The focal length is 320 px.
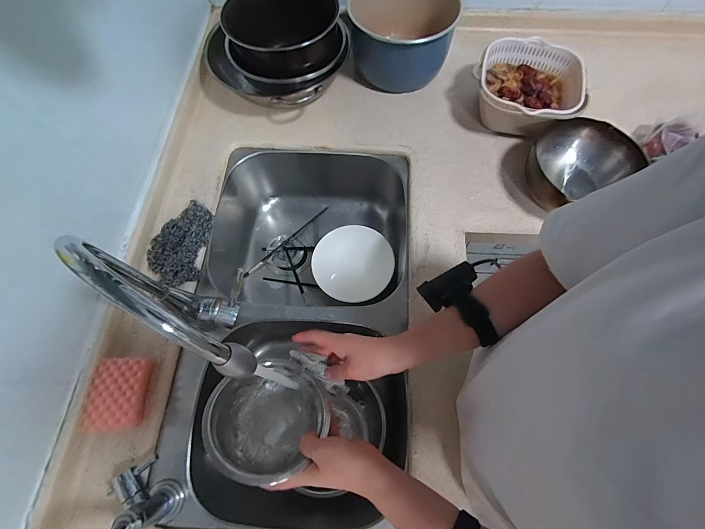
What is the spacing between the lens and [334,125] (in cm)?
69.9

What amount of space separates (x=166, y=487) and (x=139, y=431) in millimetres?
90

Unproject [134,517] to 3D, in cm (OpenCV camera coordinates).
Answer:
(-25.9, 30.1, 38.2)

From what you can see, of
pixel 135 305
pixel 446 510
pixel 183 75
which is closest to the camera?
pixel 135 305

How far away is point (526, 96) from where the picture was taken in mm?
683

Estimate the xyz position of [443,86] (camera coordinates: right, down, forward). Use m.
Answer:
(0.211, -0.414, 0.750)

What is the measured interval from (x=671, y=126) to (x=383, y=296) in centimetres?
64.7

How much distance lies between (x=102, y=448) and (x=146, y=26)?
28.73 inches

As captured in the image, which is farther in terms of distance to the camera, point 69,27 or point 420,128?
point 420,128

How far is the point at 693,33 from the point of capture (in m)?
0.90

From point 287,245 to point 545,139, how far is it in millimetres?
612

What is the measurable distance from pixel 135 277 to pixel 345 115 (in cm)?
54.3

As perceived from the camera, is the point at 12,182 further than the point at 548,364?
Yes

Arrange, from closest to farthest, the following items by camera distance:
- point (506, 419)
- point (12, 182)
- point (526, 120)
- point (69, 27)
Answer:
point (506, 419), point (12, 182), point (69, 27), point (526, 120)

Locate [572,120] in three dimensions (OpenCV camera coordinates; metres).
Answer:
(0.433, -0.283, 0.634)

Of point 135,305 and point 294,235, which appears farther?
point 294,235

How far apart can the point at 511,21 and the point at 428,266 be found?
77.3 centimetres

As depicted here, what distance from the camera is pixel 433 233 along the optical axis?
607 mm

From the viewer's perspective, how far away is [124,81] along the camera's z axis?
0.56m

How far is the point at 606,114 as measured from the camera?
2.594ft

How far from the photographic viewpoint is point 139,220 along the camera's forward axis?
58.0 centimetres

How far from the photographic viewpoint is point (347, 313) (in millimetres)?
568

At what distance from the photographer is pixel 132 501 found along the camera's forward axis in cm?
40.7
